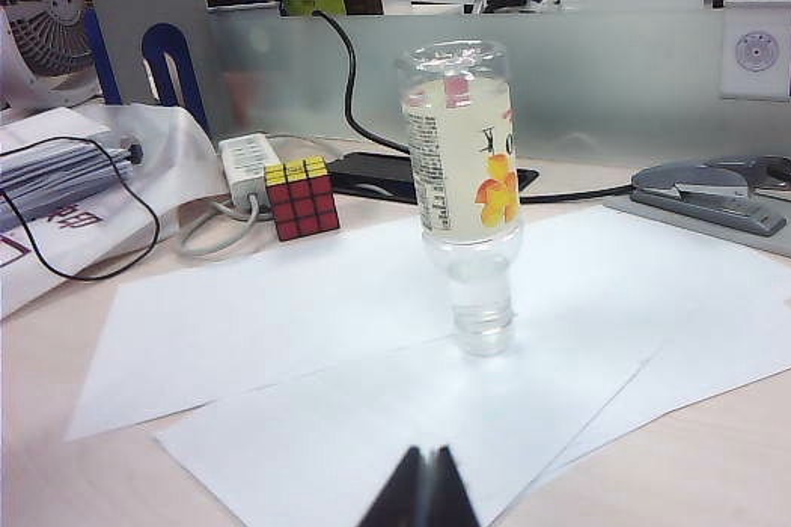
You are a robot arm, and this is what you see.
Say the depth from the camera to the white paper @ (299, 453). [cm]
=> approximately 38.9 cm
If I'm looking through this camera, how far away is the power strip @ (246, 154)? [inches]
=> approximately 30.4 in
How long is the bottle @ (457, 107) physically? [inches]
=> approximately 8.0 in
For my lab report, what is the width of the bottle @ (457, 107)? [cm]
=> approximately 5.8 cm
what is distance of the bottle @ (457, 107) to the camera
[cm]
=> approximately 37.6 cm
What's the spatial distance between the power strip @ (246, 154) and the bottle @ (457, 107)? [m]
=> approximately 0.471 m
